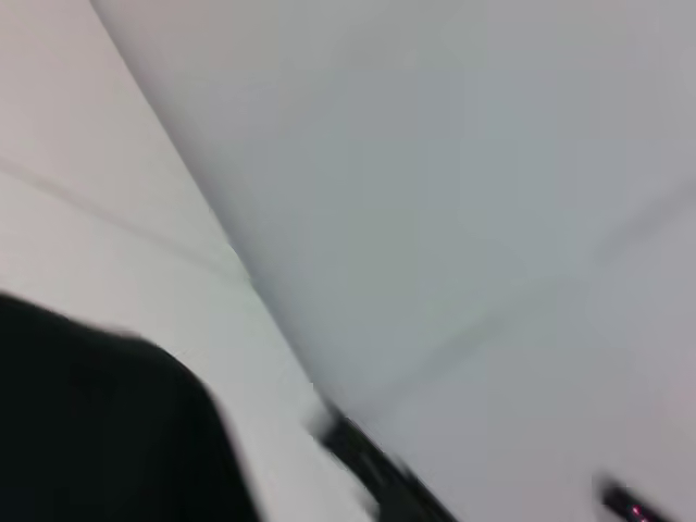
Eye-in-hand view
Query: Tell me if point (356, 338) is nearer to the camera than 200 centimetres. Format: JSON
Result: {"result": true}
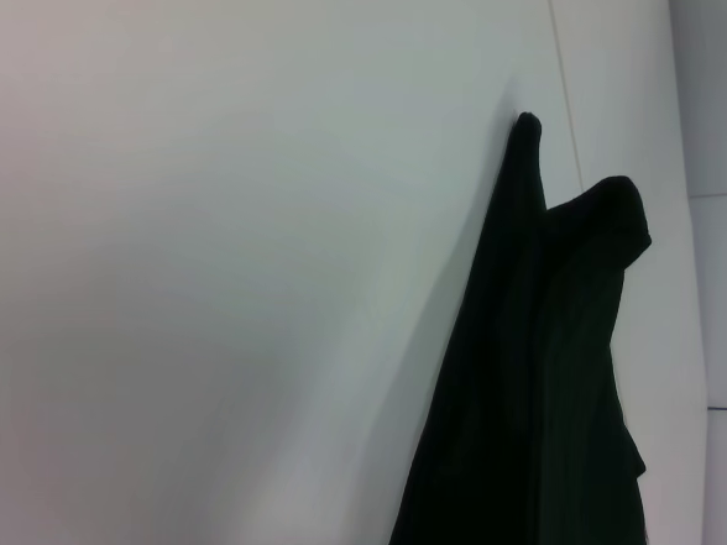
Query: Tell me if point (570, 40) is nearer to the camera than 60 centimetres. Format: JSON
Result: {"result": true}
